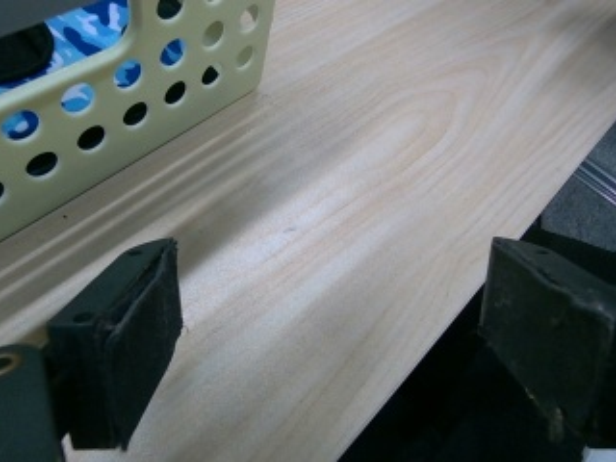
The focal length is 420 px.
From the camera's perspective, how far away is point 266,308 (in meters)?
0.127

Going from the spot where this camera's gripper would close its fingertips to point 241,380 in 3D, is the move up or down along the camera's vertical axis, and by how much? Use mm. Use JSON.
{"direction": "down", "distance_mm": 34}

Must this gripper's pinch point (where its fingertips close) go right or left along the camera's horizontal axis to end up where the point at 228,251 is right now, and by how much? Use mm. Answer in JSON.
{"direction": "left", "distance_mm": 33}

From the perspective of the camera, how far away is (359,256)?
142 mm

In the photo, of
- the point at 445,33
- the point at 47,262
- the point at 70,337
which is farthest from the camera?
the point at 445,33

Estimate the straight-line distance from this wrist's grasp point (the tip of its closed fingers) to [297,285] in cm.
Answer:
2.3

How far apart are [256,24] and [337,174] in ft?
0.192

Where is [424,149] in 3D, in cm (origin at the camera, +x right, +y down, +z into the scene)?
(4.8, -3.4, 17.4)

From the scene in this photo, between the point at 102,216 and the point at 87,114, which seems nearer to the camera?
the point at 87,114

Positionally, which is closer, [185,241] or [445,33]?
[185,241]

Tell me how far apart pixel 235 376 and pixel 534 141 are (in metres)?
0.164

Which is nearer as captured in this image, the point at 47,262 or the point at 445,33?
the point at 47,262

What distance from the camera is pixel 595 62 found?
23.2 cm

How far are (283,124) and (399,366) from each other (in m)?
0.099

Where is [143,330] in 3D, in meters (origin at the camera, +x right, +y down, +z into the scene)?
(-0.030, 0.018, 0.074)

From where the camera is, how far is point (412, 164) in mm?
168

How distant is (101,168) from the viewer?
129mm

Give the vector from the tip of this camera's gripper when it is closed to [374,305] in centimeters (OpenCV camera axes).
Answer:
(1.4, 1.6, 2.1)

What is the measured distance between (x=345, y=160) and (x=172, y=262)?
0.091m

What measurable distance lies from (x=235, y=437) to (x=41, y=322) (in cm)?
6.1

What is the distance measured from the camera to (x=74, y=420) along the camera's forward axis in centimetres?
6.4

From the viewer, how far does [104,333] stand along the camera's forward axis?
63 mm

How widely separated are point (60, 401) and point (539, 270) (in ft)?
0.277

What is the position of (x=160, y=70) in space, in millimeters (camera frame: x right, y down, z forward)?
(-42, -46, 119)

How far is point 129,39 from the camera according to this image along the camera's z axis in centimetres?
10.2

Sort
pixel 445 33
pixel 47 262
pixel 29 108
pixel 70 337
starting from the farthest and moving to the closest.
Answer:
pixel 445 33, pixel 47 262, pixel 29 108, pixel 70 337

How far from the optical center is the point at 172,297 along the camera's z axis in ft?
0.293
